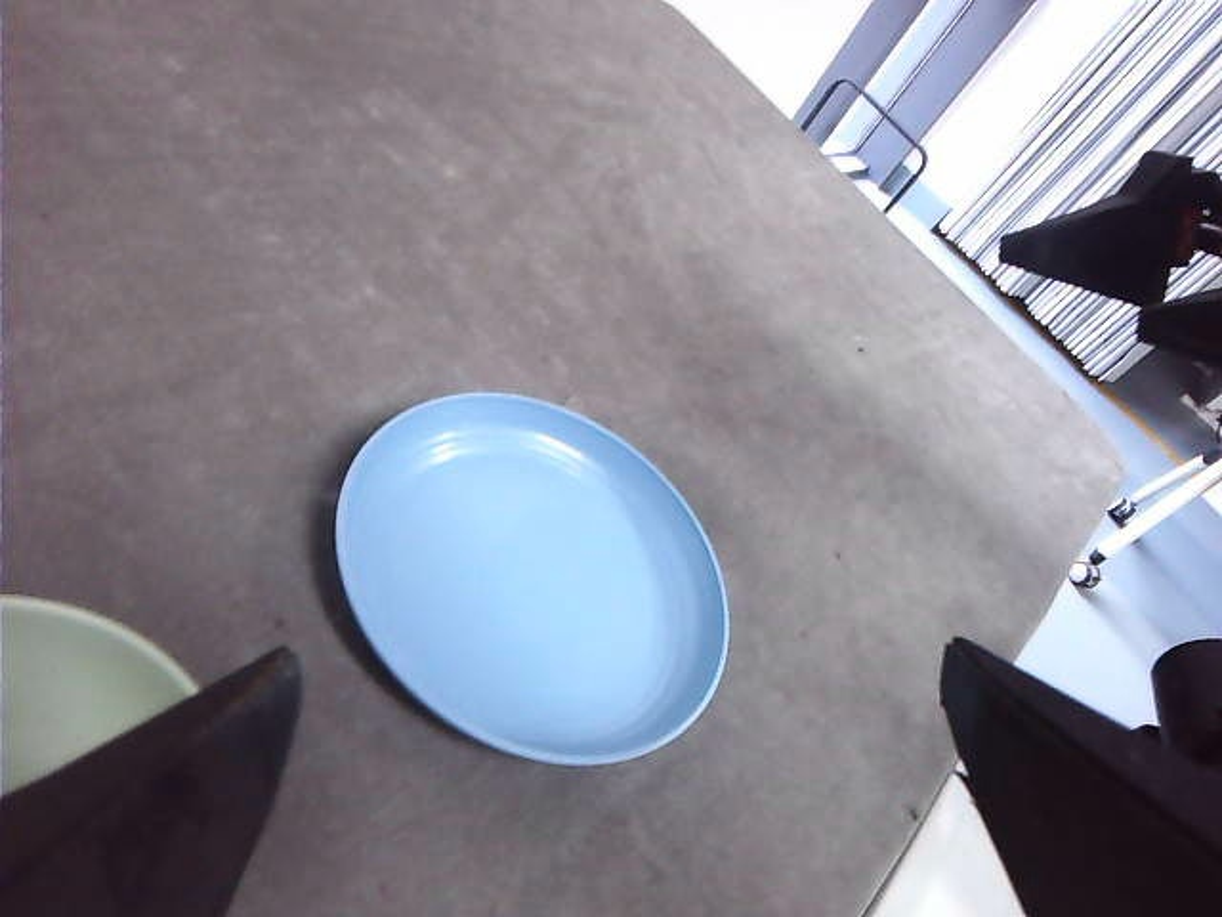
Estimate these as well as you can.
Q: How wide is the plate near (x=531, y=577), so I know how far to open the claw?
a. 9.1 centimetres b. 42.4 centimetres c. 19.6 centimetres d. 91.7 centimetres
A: c.
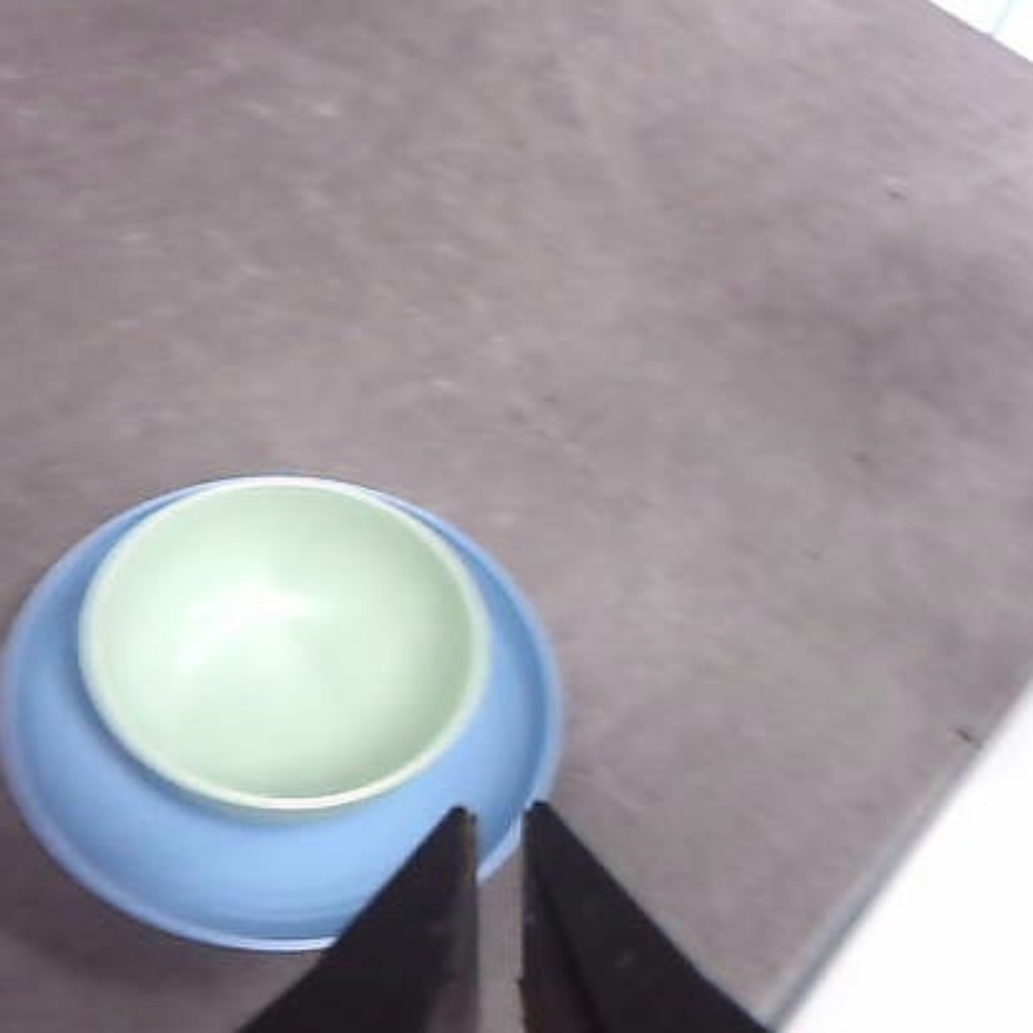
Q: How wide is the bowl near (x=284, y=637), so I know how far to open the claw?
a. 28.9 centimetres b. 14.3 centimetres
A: b.
